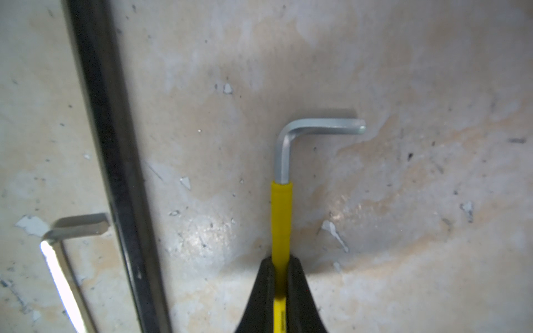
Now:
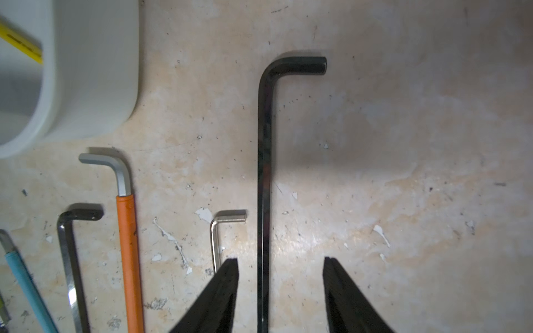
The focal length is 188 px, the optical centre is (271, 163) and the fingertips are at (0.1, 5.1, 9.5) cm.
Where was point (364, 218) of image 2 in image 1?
[306, 211]
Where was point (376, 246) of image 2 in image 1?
[327, 252]
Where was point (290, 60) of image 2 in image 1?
out of view
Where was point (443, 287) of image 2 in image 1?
[427, 299]
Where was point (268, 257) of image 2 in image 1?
[160, 283]
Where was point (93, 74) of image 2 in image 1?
out of view
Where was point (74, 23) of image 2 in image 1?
out of view
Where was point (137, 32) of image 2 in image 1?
out of view
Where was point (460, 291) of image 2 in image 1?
[447, 302]
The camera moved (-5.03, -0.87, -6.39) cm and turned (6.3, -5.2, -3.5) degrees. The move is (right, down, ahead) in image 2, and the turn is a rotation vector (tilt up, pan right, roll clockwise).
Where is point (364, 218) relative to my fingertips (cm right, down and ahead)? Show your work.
Match in image 1: (306, 211)
Lens distortion: small
With the camera's turn undone = (306, 211) rotated by (-6.3, 5.2, 3.5) degrees = (322, 238)
Shift in x = 322 − 364 = -42 px
Pixels from centre = 322 − 271 = 51 px
Depth = (focal length × move right − pixels from centre × move ahead) ÷ shift = (188 × (-5.03) − 51 × (-6.39)) ÷ (-42) = (-945.64 − (-325.89)) ÷ (-42) = -619.75 ÷ (-42) = 14.8 cm
Right of the camera ≈ 7.4 cm
Down from the camera ≈ 4.0 cm
From the fingertips = (right, down, depth) − fingertips = (7.4, 4.0, 14.8) − (0.1, 5.1, 9.5) = (7.3, -1.1, 5.3) cm
Between the fingers? no
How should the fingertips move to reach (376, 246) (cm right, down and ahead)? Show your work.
Match in image 1: (327, 252)
Lens distortion: small
With the camera's turn undone = (327, 252) rotated by (-6.3, 5.2, 3.5) degrees = (344, 286)
Shift in y = 286 − 246 = 40 px
Pixels from centre = 286 − 163 = 123 px
Depth = (focal length × move down − pixels from centre × move ahead) ÷ shift = (188 × (-0.87) − 123 × (-6.39)) ÷ 40 = (-163.56 − (-785.97)) ÷ 40 = 622.41 ÷ 40 = 15.6 cm
Right of the camera ≈ 8.8 cm
Down from the camera ≈ 6.4 cm
From the fingertips = (right, down, depth) − fingertips = (8.8, 6.4, 15.6) − (0.1, 5.1, 9.5) = (8.7, 1.3, 6.1) cm
Between the fingers? no
